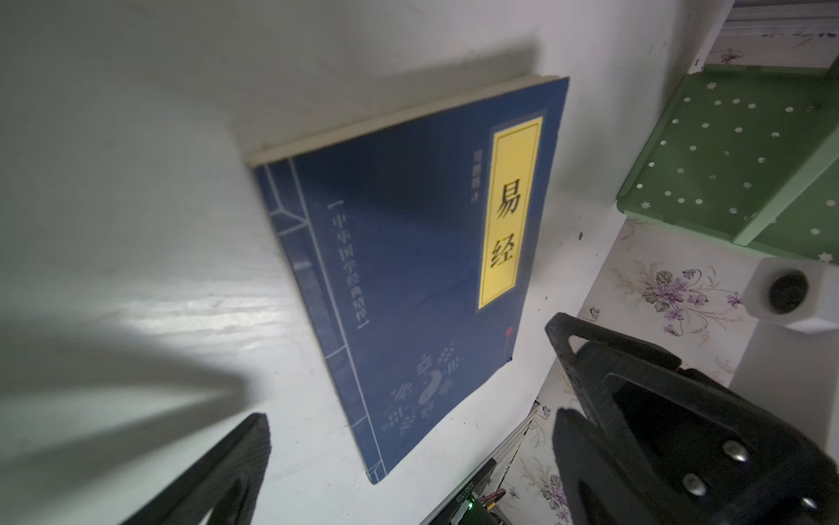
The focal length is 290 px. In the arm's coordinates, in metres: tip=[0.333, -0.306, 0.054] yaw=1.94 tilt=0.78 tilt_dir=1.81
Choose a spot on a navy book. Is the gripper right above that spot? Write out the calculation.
Navy book: at (406, 203)
Going straight down, the gripper lands at: (354, 361)
Offset right in the picture ≈ 0.025 m
Offset up in the picture ≈ 0.056 m
Picture right, in the arm's axes = (cos(yaw), sin(yaw)) = (cos(1.94), sin(1.94)) = (-0.361, 0.933)
Picture up, in the arm's axes = (-sin(yaw), cos(yaw)) = (-0.933, -0.361)
Move = offset right × picture right + offset up × picture up = 0.025 × (-0.361, 0.933) + 0.056 × (-0.933, -0.361) = (-0.061, 0.003) m
New position = tip + move = (0.333, -0.306) + (-0.061, 0.003) = (0.272, -0.303) m
Distance to move = √((-0.061)² + 0.003²) = 0.061 m
Lined up (within 0.02 m)? 0.061 ≥ 0.02, so no
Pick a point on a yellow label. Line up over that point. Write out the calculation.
Yellow label: at (514, 141)
Going straight down, the gripper lands at: (354, 361)
Offset right in the picture ≈ 0.080 m
Offset up in the picture ≈ 0.066 m
Picture right, in the arm's axes = (cos(yaw), sin(yaw)) = (cos(1.94), sin(1.94)) = (-0.361, 0.933)
Picture up, in the arm's axes = (-sin(yaw), cos(yaw)) = (-0.933, -0.361)
Move = offset right × picture right + offset up × picture up = 0.080 × (-0.361, 0.933) + 0.066 × (-0.933, -0.361) = (-0.090, 0.051) m
New position = tip + move = (0.333, -0.306) + (-0.090, 0.051) = (0.243, -0.255) m
Distance to move = √((-0.090)² + 0.051²) = 0.103 m
Lined up to begin with (within 0.02 m)? 0.103 ≥ 0.02, so no
